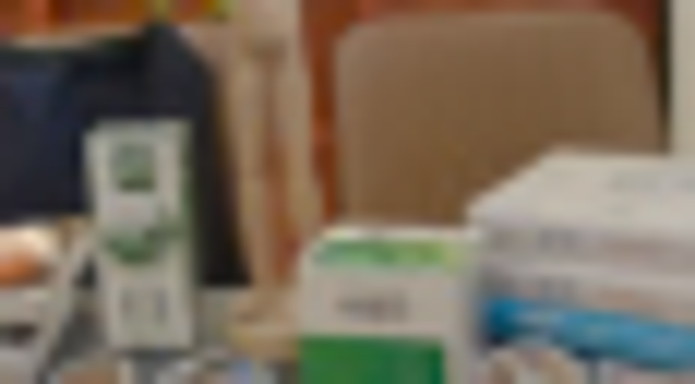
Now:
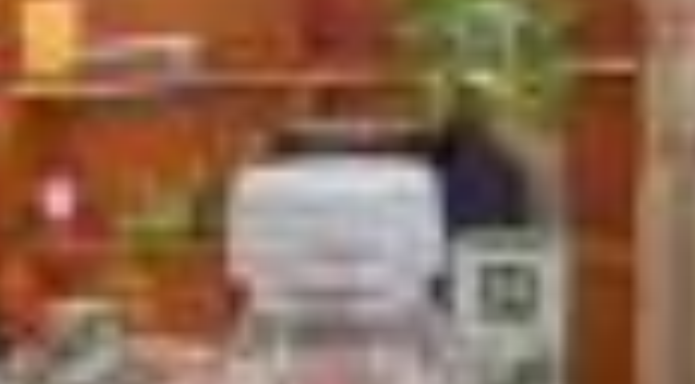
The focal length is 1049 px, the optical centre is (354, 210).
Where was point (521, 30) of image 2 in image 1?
out of view
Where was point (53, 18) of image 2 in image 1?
out of view
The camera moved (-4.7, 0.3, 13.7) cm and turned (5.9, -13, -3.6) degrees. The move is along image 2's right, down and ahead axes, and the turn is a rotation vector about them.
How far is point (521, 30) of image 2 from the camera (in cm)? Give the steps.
In image 1: out of view, so can't triangulate
Depth ≈ 226.8 cm
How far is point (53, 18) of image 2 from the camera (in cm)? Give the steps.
In image 1: out of view, so can't triangulate
Depth ≈ 249.6 cm
